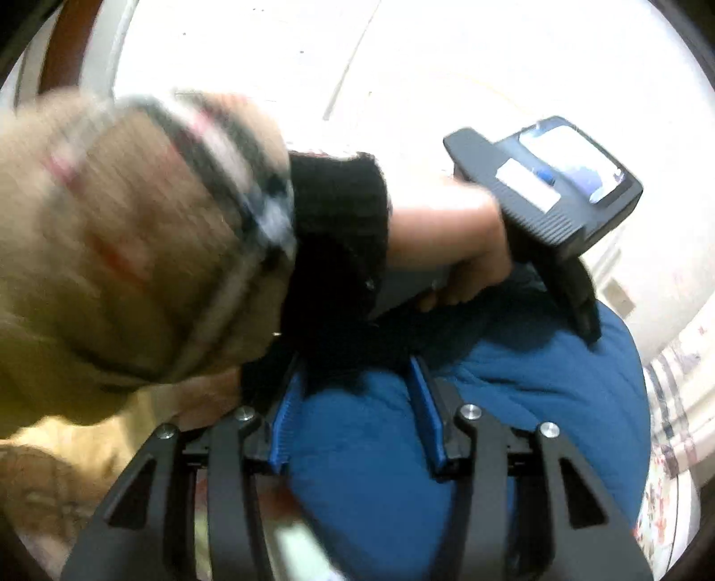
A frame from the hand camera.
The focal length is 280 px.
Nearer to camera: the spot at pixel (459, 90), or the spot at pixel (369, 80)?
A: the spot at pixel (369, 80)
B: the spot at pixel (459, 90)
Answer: B
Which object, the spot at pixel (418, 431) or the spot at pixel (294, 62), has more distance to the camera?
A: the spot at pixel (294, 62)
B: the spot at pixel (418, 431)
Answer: A
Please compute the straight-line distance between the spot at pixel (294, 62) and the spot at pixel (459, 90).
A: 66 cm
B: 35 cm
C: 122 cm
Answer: C
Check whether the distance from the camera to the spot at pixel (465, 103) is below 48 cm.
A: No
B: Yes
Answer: A
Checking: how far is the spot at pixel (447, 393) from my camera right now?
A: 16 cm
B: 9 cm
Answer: B
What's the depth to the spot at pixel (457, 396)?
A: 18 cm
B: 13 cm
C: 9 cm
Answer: C
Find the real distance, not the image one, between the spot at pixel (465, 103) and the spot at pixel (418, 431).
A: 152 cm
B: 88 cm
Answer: A
